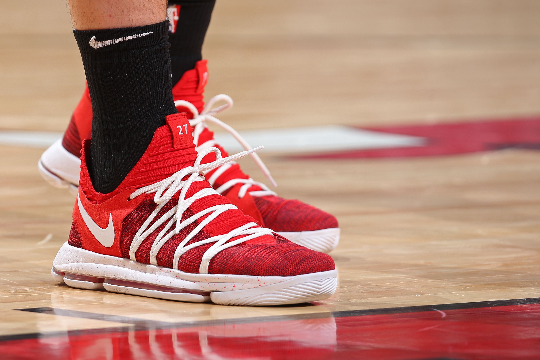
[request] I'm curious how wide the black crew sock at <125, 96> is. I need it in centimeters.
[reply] Maybe 9.4 cm.
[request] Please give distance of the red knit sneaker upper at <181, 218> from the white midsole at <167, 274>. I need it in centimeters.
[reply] Approximately 6.4 cm.
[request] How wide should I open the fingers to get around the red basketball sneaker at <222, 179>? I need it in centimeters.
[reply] Somewhere near 10.8 cm.
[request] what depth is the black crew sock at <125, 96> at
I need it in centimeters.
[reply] 119.7 cm from the camera.
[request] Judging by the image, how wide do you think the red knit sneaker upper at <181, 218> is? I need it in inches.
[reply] I'd put it at 5.1 in.
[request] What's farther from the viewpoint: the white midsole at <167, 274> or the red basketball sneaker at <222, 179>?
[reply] The red basketball sneaker is deeper.
